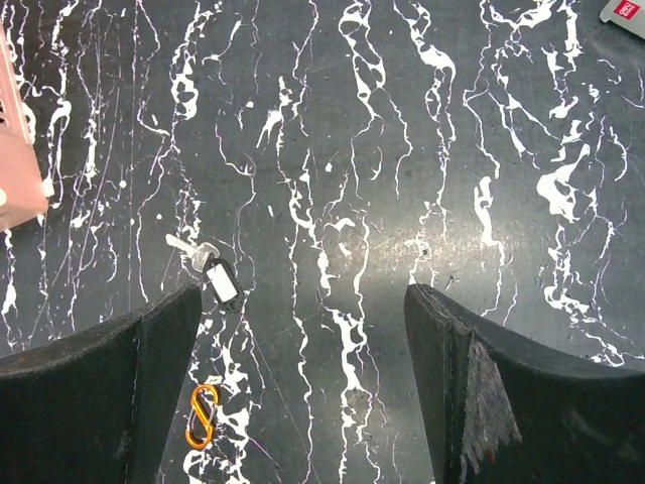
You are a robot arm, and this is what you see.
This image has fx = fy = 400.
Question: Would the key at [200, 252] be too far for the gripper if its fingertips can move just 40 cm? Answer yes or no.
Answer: no

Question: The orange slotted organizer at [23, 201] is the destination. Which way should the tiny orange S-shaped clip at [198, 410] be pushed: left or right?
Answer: left

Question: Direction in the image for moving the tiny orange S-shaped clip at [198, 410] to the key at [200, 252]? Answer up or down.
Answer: up

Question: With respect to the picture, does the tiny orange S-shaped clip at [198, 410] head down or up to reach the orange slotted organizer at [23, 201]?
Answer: up

